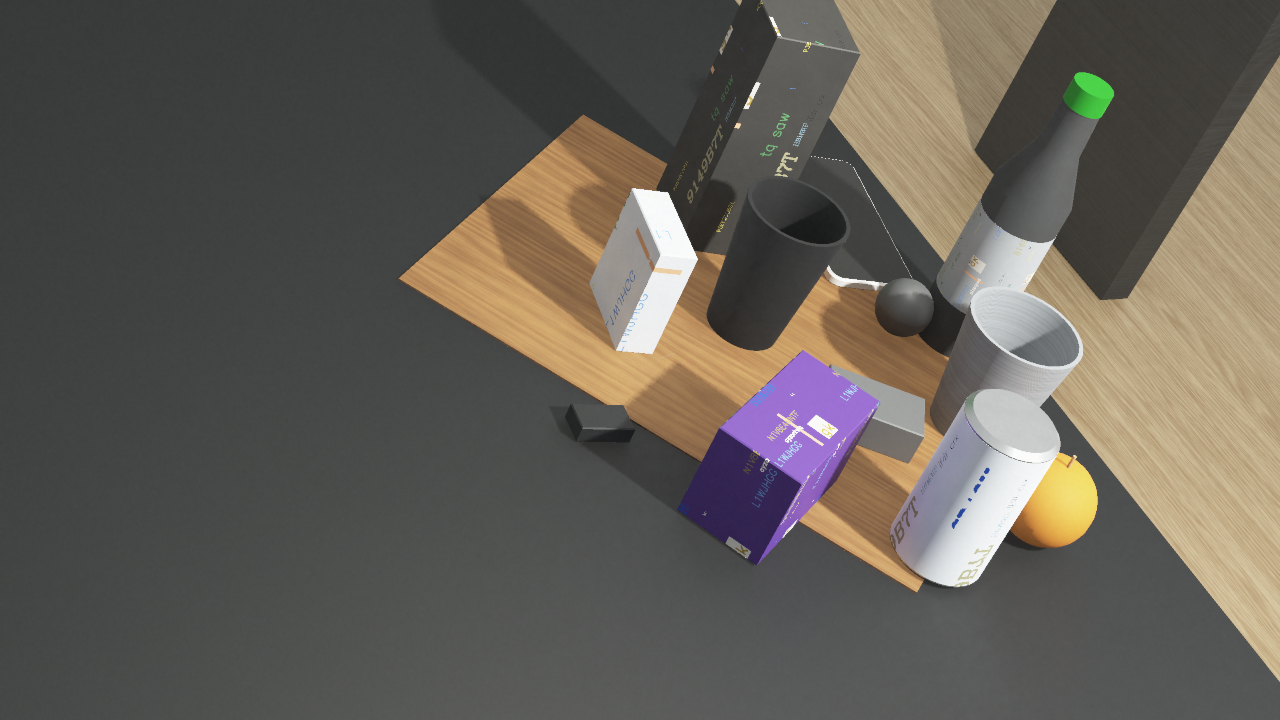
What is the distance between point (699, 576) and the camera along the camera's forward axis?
4.806 feet

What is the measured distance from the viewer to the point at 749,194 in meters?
1.61

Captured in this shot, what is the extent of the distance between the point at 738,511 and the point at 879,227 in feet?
1.38

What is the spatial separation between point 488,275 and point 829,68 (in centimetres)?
27.5

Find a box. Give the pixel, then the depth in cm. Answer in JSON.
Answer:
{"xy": [777, 456], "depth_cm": 145.8}

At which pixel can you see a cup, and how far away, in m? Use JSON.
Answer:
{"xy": [997, 367], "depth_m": 1.610}

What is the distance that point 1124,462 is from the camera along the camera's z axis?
289.0 centimetres

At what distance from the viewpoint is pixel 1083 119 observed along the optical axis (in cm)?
163.4

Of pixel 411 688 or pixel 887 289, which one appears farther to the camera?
pixel 887 289

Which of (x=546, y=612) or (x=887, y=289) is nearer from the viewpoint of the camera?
(x=546, y=612)

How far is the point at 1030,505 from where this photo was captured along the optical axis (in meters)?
1.57

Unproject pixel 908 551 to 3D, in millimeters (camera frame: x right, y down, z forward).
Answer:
(173, 123, 1533)

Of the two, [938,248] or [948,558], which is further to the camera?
[938,248]

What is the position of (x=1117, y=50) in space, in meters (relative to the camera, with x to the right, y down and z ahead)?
(0.621, -0.402, 3.101)

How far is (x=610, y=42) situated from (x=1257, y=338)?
1.59m

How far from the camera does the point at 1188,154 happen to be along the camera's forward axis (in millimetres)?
3012

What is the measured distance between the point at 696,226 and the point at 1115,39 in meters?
1.54

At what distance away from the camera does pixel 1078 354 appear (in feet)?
5.35

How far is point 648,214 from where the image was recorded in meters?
1.58
